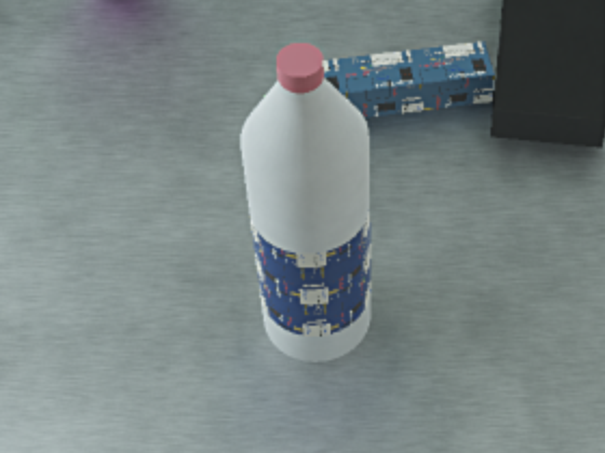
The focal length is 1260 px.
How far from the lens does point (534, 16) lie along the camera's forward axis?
1196 millimetres

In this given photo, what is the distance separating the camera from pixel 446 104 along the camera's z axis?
1182 millimetres

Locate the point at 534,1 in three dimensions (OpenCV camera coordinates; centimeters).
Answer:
(22.6, -22.0, 120.8)

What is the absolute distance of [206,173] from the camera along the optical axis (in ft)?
3.786

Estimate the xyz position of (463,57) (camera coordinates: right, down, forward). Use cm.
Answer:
(15.0, -15.9, 117.0)

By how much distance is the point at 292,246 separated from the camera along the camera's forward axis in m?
0.906

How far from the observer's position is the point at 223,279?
3.568ft

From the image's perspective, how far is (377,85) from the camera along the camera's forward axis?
115.4 centimetres

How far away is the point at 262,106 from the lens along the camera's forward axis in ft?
2.783

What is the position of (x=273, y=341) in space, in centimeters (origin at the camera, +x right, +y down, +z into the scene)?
(-2.3, 9.3, 104.6)

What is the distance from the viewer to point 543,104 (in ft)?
3.709

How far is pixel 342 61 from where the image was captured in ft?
3.849
